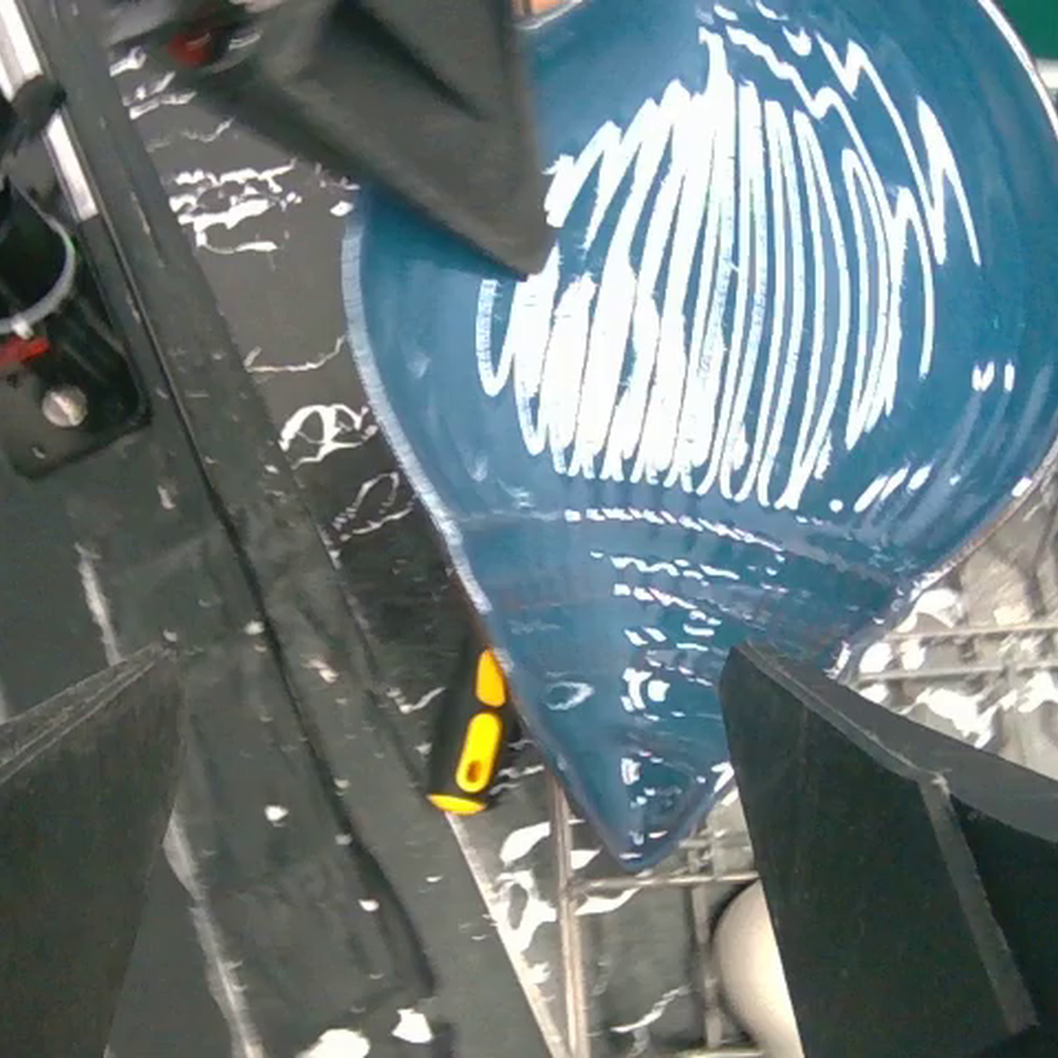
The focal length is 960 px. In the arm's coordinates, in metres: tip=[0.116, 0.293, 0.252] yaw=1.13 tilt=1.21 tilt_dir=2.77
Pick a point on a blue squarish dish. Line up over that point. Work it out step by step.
Blue squarish dish: pixel (724, 424)
Where the gripper would land: (540, 778)
Error right in the picture ≈ 0.057 m
Error up in the picture ≈ 0.060 m
Picture right, in the arm's axes = (cos(yaw), sin(yaw)) = (cos(1.13), sin(1.13)) = (0.427, 0.904)
Picture up, in the arm's axes = (-sin(yaw), cos(yaw)) = (-0.904, 0.427)
Move = error right · picture right + error up · picture up = 0.057 · (0.427, 0.904) + 0.060 · (-0.904, 0.427) = (-0.030, 0.077) m
Target = tip + move = (0.116, 0.293) + (-0.030, 0.077) = (0.086, 0.370) m
Distance to move = √((-0.030)² + 0.077²) = 0.083 m
Already lined up (within 0.02 m)? 0.083 ≥ 0.02, so no
